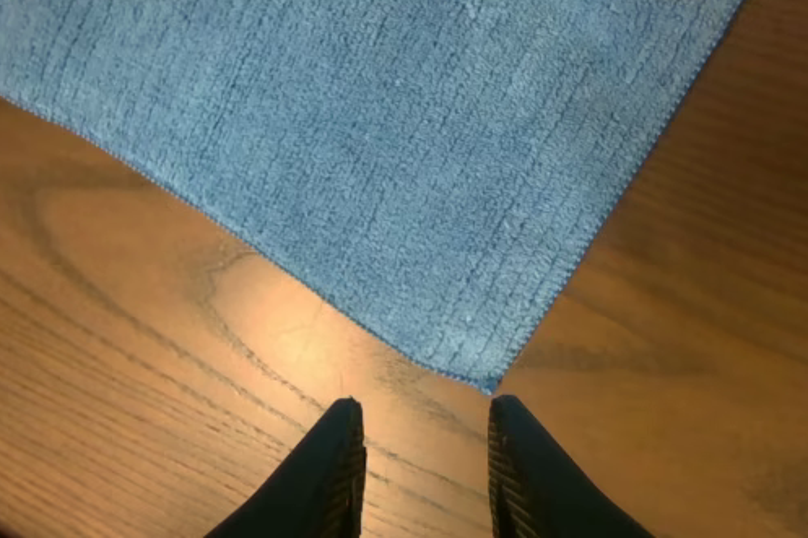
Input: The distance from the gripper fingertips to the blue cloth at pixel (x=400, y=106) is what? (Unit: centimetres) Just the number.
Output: 13
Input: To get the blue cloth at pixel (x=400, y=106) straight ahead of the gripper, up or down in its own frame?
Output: up
